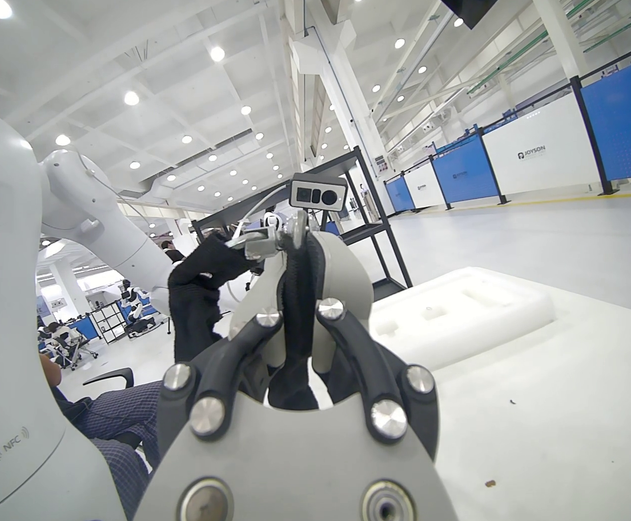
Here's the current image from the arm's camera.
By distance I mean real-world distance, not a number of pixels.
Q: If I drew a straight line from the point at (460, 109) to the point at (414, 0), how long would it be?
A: Roughly 2838 mm
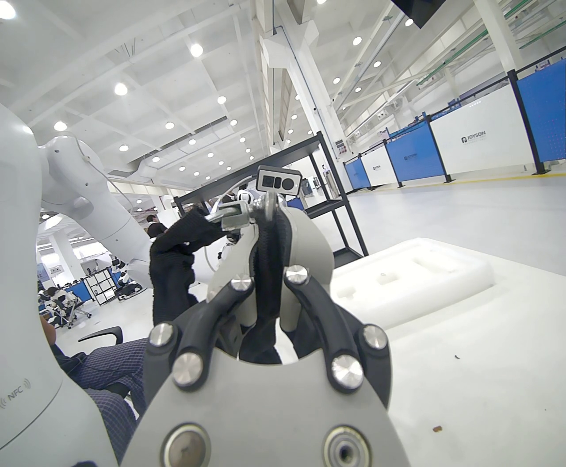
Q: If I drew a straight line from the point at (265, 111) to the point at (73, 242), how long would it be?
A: Roughly 7217 mm
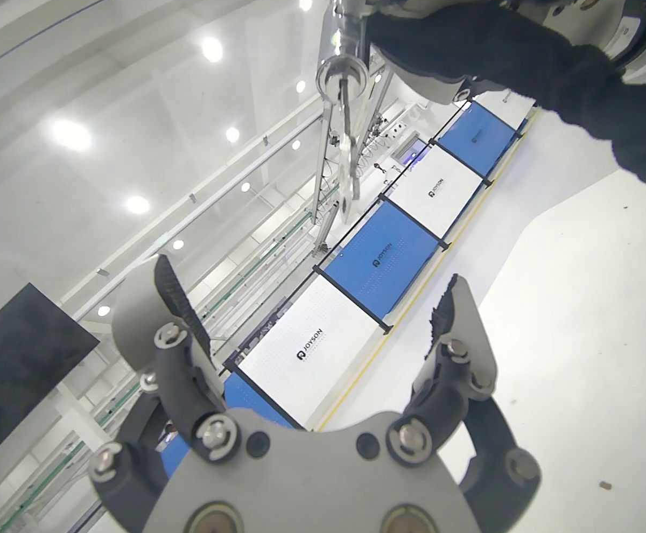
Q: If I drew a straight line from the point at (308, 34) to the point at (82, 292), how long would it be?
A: Roughly 6508 mm
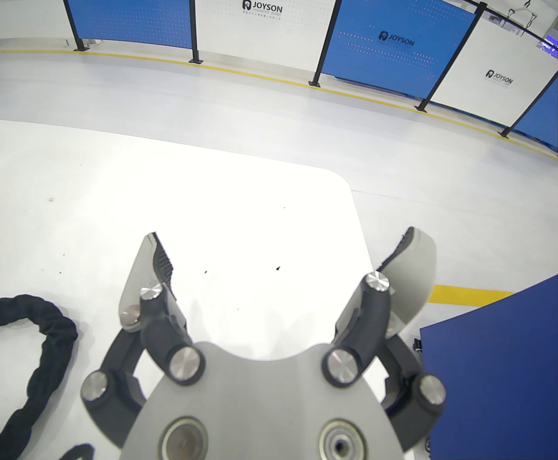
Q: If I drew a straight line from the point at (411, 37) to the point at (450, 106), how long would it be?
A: Roughly 1070 mm
